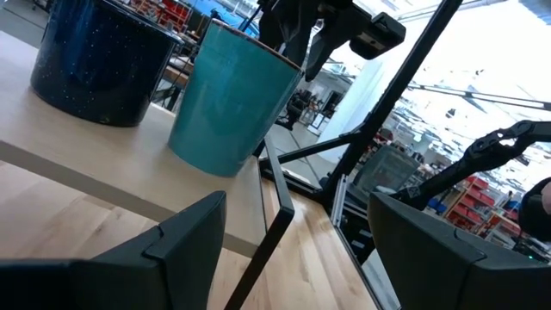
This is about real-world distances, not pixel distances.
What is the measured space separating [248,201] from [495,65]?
464.0 cm

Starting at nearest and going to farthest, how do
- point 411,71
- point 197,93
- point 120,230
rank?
point 197,93
point 120,230
point 411,71

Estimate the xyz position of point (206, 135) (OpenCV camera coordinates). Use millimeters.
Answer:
(-62, -19, 244)

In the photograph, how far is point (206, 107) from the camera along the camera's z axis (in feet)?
0.781

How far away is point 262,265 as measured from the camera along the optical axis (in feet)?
0.636

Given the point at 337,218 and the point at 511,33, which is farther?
the point at 511,33

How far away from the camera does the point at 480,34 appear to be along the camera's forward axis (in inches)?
133.39

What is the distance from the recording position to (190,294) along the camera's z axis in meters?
0.073

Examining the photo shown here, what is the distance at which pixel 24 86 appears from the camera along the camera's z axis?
21.8 centimetres

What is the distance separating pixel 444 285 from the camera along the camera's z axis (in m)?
0.066

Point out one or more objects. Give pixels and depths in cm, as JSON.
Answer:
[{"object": "shelf", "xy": [103, 172], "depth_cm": 17.7}, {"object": "dark speckled mug", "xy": [100, 56], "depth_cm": 20.7}]

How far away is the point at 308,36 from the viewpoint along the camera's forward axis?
277mm

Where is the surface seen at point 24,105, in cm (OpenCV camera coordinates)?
(-17.9, -3.7, 19.6)

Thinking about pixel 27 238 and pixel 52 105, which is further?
pixel 27 238

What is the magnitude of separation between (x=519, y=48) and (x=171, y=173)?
4391 millimetres

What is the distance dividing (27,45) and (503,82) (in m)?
4.901

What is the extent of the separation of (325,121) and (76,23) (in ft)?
14.011

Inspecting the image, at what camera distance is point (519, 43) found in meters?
3.184
